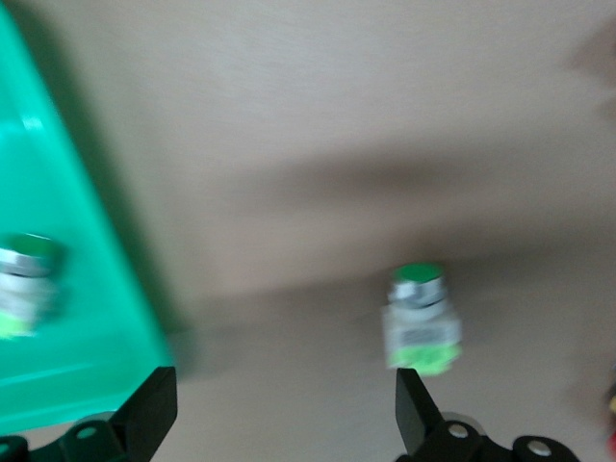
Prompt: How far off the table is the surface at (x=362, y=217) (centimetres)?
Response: 0.0 cm.

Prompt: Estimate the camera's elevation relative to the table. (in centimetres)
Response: 21.9 cm.

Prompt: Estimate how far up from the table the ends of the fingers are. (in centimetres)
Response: 8.5 cm.

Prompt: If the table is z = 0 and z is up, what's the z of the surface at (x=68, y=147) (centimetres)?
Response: 2.9 cm.

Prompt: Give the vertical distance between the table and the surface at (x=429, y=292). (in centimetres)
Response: 1.9 cm.

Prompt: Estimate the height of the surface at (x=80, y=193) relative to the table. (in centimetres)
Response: 3.0 cm.

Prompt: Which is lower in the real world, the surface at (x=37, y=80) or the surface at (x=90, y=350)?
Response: The surface at (x=90, y=350).

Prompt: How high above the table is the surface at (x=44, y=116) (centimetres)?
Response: 3.0 cm.

